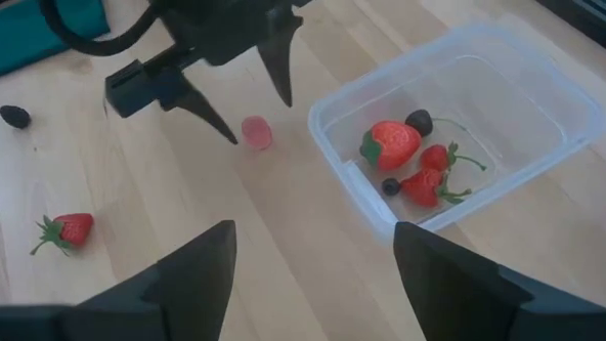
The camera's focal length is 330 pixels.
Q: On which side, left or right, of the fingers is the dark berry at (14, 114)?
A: left
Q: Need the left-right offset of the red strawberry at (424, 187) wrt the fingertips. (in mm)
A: right: 104 mm
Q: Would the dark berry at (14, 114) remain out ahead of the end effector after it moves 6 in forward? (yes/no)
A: yes
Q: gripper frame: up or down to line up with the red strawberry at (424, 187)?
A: down
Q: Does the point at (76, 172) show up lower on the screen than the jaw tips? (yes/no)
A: no
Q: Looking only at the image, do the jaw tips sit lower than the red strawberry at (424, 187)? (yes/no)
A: yes
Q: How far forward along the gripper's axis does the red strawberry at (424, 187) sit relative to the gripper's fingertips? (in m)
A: ~0.17 m
